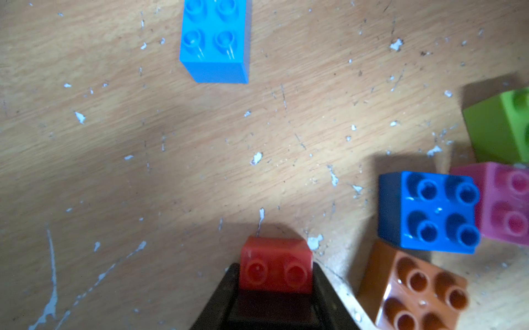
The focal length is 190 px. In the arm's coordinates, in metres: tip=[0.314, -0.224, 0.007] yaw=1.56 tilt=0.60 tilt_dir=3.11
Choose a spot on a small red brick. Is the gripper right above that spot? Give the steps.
Small red brick: at (276, 257)
Going straight down, the gripper lands at: (270, 271)
Gap right in the picture ≈ 0.003 m
Gap up in the picture ≈ 0.011 m
Picture right, in the arm's axes = (cos(yaw), sin(yaw)) = (cos(1.56), sin(1.56)) = (0.011, 1.000)
Picture up, in the arm's axes = (-sin(yaw), cos(yaw)) = (-1.000, 0.011)
Move = gap right × picture right + gap up × picture up = 0.003 × (0.011, 1.000) + 0.011 × (-1.000, 0.011) = (-0.011, 0.003) m
Target = tip + move = (0.314, -0.224) + (-0.011, 0.003) = (0.303, -0.221) m
Distance to move = √((-0.011)² + 0.003²) = 0.011 m
Lined up (within 0.02 m)? 0.011 < 0.02, so yes
